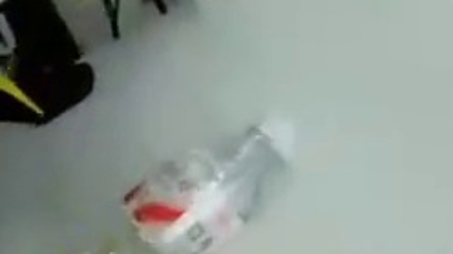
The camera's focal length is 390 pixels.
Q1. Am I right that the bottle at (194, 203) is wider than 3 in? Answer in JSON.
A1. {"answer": false}

